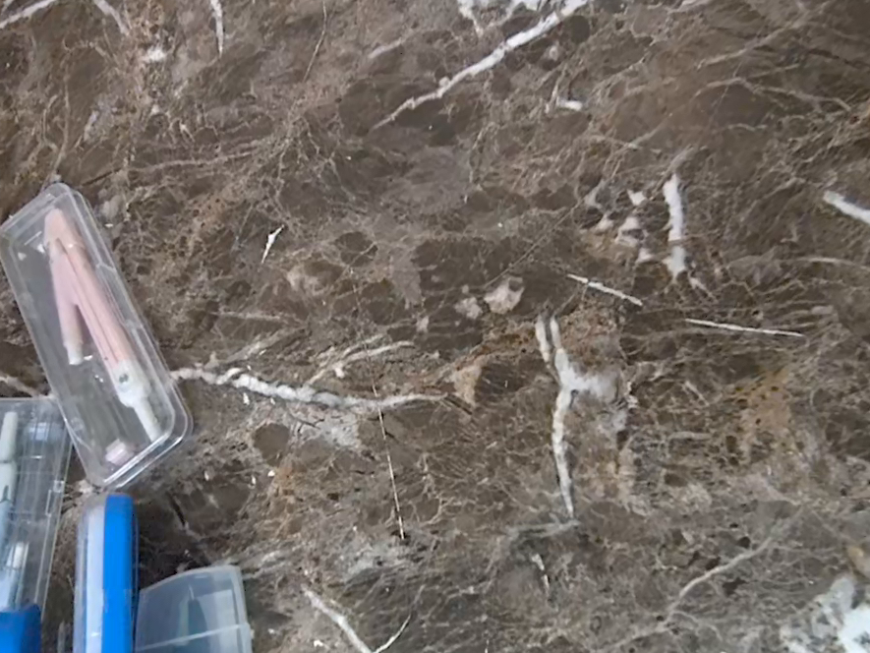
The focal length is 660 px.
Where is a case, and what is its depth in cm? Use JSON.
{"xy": [111, 383], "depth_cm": 28.7}
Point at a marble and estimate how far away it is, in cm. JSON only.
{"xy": [616, 265], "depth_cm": 25.7}
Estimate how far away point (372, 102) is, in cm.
30.1
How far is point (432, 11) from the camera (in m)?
0.305
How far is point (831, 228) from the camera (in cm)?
24.1
